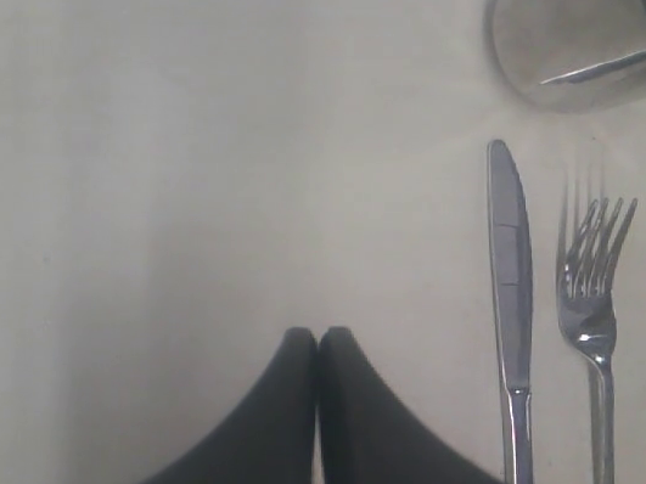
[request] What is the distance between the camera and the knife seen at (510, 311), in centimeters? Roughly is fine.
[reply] 25
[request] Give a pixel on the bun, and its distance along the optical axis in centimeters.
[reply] Not in this picture.
